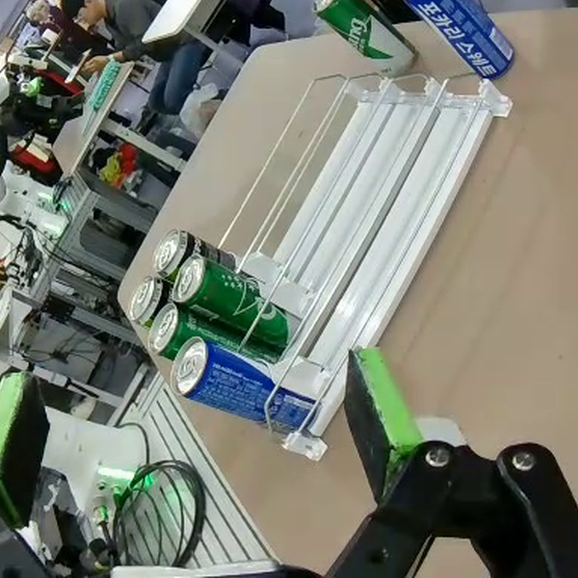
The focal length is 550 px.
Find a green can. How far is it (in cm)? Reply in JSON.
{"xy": [215, 292], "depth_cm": 50.6}
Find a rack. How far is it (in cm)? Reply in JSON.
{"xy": [335, 264], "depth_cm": 56.8}
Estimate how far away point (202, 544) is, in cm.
74.1
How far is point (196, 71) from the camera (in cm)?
291.6
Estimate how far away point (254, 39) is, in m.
3.299
